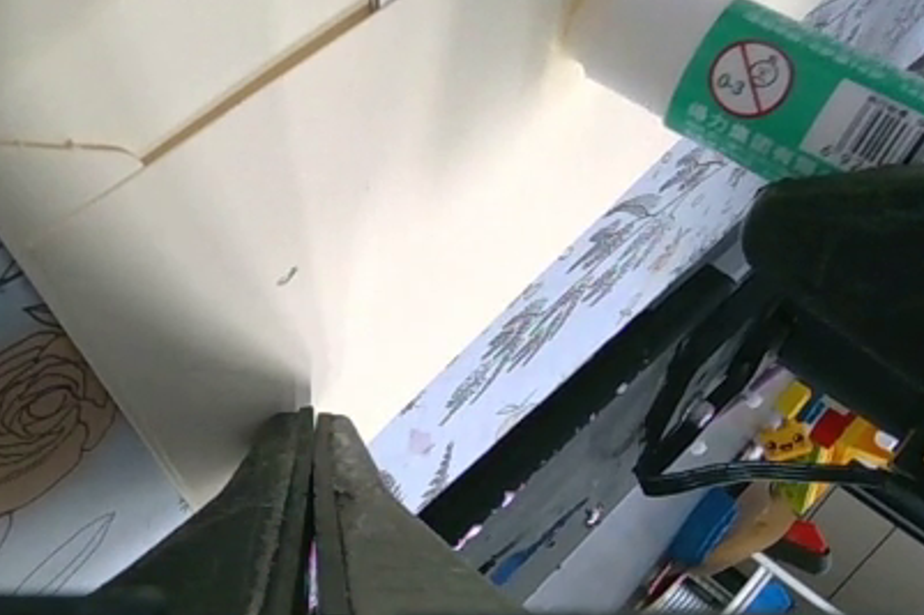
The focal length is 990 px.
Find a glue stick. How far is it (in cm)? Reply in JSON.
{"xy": [754, 86], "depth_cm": 12.5}
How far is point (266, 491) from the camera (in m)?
0.11
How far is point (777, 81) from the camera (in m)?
0.12
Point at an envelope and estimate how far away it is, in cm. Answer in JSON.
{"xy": [279, 171], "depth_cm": 11.1}
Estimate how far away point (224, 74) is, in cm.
9.6
